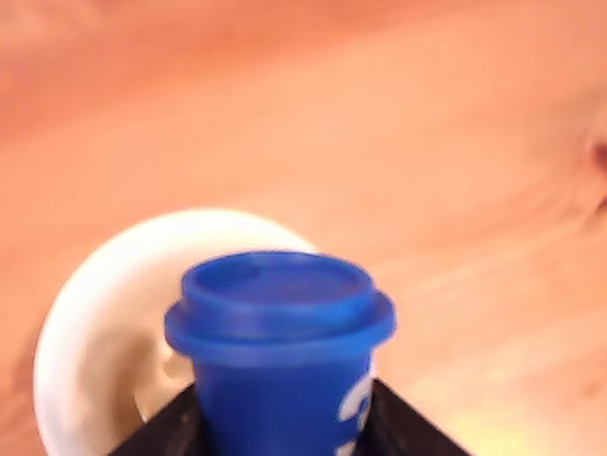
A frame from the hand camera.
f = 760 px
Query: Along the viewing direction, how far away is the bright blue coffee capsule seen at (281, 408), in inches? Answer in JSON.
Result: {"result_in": 4.0}
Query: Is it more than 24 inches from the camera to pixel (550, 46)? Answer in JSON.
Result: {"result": false}
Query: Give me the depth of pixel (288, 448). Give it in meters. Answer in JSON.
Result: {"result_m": 0.105}
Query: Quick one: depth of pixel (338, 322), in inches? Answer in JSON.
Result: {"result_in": 4.0}
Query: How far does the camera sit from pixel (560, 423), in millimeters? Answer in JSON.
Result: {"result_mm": 262}
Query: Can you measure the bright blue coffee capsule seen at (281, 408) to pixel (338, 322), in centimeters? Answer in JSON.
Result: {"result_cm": 1.4}
